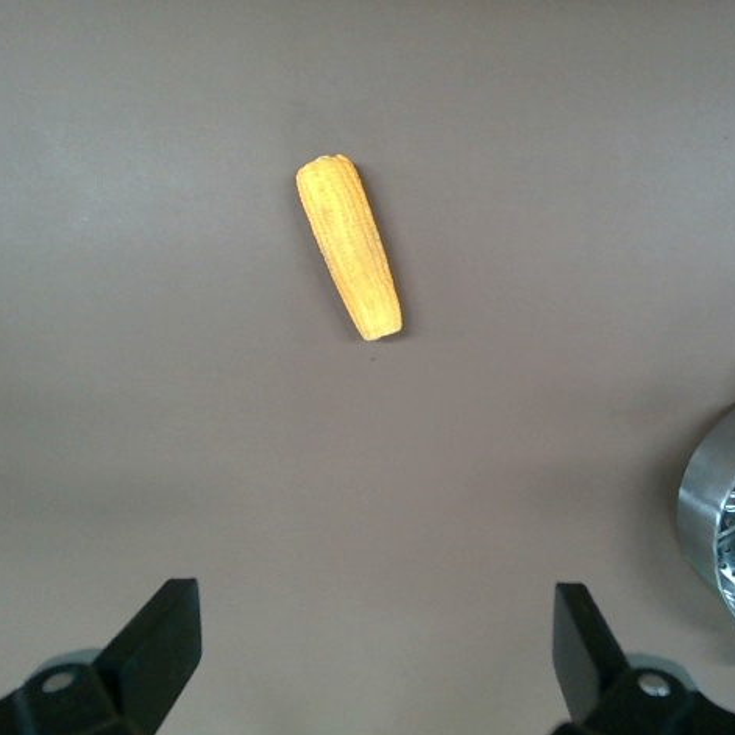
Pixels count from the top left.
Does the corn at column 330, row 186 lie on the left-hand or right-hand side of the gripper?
Left for the corn at column 330, row 186.
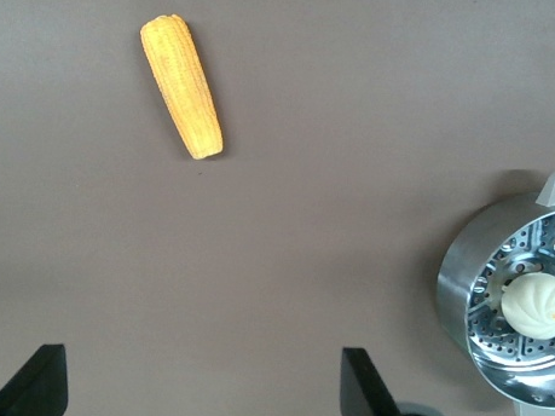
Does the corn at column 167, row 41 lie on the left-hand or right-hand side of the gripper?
Left for the corn at column 167, row 41.
